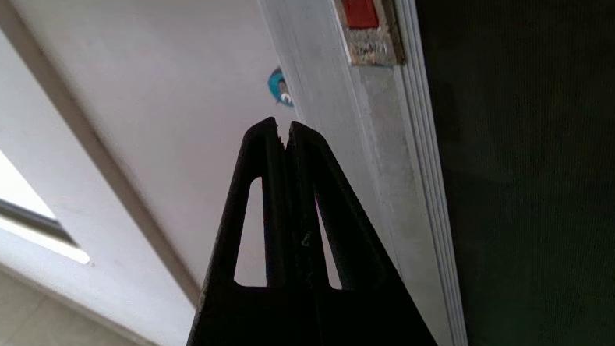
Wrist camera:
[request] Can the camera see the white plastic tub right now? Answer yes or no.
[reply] no
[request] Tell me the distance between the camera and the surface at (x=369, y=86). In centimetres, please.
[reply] approx. 22.9 cm
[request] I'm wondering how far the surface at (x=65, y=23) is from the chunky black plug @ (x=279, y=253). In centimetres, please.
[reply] not found
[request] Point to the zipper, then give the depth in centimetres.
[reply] not in view
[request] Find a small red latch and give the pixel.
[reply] (x=360, y=9)
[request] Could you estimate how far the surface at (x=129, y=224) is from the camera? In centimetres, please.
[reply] approx. 106.0 cm
